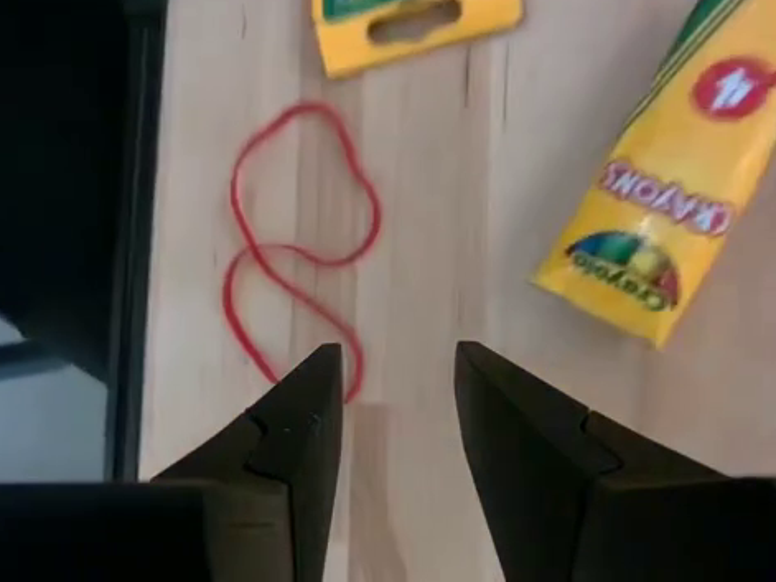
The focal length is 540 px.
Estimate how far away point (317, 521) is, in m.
0.078
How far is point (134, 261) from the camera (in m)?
0.232
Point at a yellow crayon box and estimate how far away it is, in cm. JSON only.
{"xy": [765, 37], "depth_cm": 12.2}
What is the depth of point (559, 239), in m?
0.143
